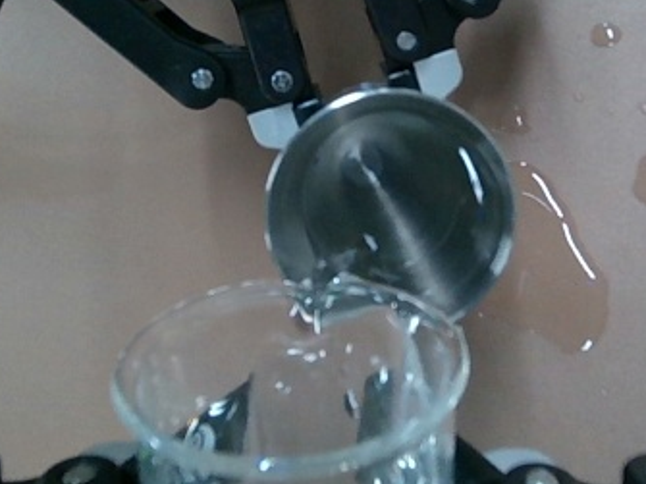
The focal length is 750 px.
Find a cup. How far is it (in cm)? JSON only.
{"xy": [288, 407], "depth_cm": 14.0}
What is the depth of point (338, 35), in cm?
29.0
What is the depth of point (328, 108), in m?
0.138
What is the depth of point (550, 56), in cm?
26.1
